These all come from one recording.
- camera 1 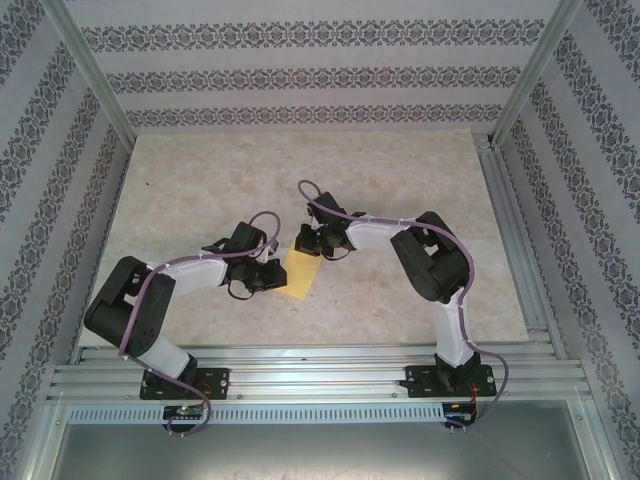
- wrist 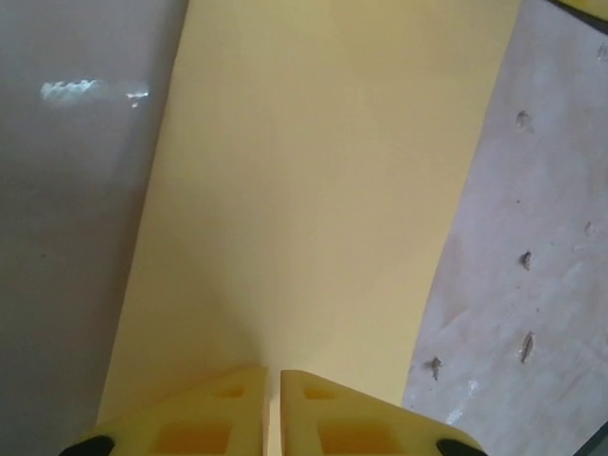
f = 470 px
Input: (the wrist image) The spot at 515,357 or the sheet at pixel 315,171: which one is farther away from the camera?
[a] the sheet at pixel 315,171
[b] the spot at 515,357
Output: b
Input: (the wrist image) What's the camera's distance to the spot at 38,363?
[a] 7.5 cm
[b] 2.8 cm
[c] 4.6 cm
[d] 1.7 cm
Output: a
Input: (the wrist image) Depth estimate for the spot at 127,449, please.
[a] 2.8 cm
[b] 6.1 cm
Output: b
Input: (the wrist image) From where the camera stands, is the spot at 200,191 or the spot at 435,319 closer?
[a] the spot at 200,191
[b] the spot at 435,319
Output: a
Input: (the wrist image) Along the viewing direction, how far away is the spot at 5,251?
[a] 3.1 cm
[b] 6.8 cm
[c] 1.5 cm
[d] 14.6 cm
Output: b
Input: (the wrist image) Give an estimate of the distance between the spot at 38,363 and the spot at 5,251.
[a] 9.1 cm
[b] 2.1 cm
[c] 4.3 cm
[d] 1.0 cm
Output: b
